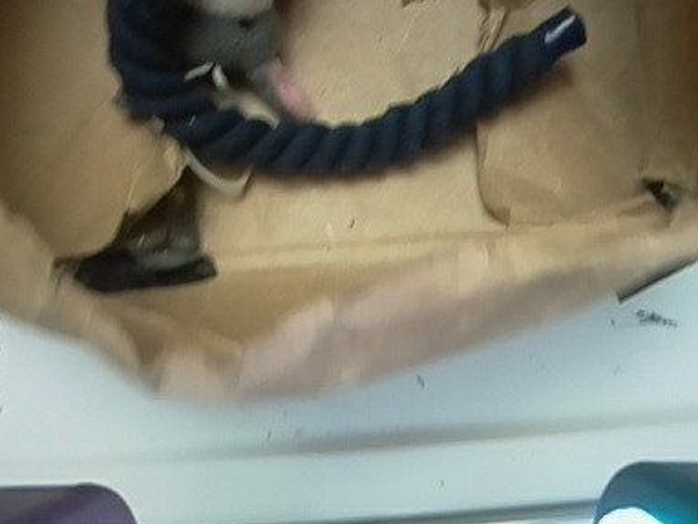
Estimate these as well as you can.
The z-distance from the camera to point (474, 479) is 8.0 inches.
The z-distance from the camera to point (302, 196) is 8.3 inches.
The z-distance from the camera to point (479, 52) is 8.3 inches.
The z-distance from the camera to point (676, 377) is 8.0 inches.
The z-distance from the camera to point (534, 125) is 8.1 inches.
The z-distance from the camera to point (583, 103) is 8.2 inches.
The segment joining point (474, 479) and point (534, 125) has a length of 4.8 inches.
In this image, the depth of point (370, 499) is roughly 8.0 inches.
